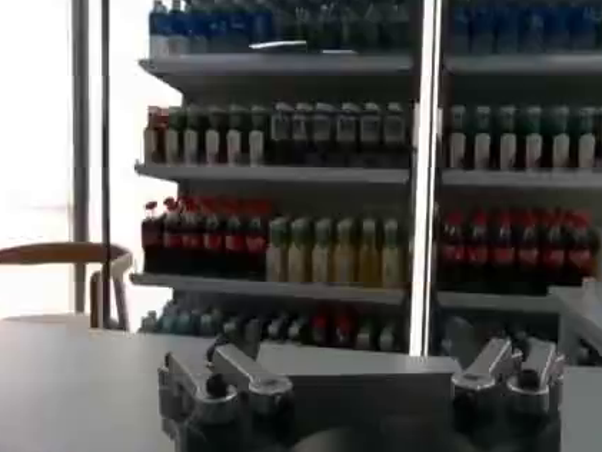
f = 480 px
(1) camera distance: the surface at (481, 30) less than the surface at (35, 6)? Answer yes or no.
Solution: Yes.
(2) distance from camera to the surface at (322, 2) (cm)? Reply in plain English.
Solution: Maybe 149 cm.
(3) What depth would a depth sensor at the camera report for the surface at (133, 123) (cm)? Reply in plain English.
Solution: It's 226 cm away.
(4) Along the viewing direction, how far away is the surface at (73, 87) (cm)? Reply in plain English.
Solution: Roughly 232 cm.
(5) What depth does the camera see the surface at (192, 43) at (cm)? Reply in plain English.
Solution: Somewhere near 160 cm.
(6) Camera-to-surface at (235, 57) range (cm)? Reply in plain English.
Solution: Its depth is about 149 cm.
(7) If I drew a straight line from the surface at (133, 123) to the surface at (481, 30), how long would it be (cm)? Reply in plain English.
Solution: ~158 cm
